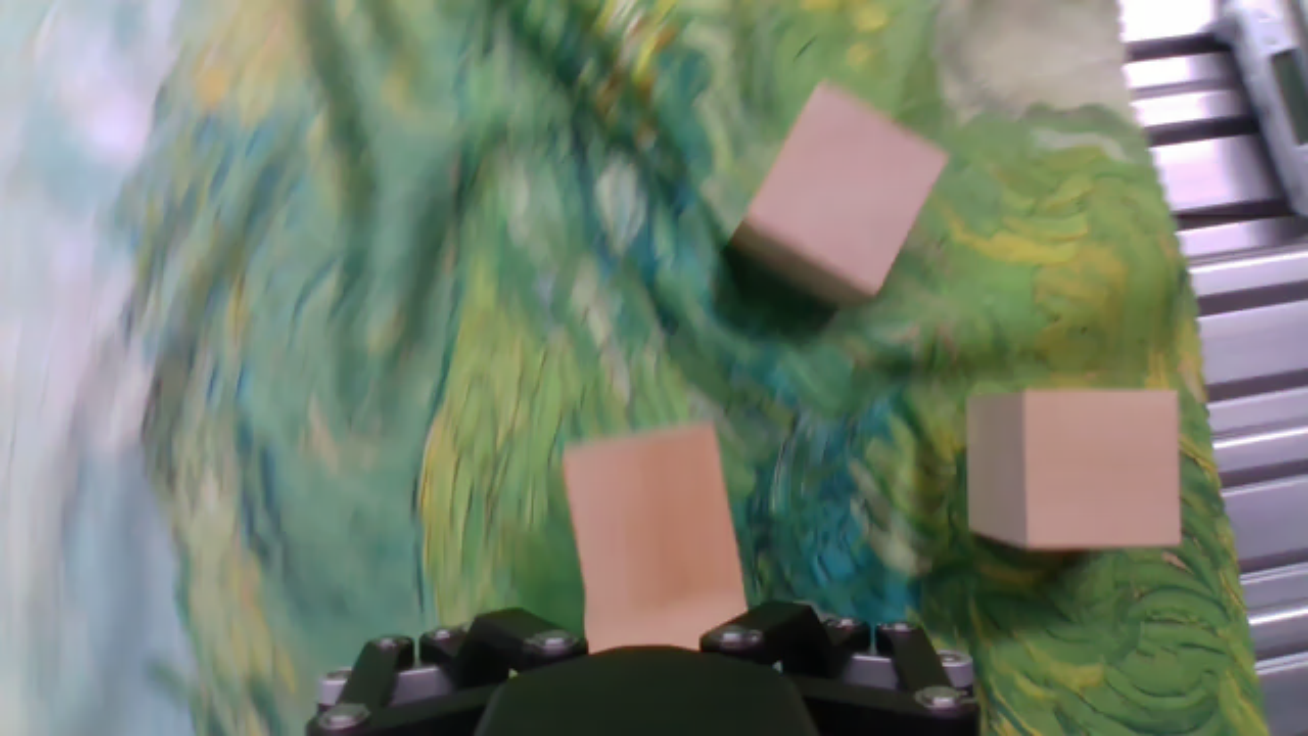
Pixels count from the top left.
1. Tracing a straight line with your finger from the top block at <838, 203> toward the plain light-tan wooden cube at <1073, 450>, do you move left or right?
right
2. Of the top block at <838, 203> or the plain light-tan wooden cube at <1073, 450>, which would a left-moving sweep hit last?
the top block
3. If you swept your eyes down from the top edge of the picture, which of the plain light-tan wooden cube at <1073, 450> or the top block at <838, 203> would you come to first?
the top block
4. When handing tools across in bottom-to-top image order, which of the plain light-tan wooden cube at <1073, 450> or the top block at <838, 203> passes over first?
the plain light-tan wooden cube
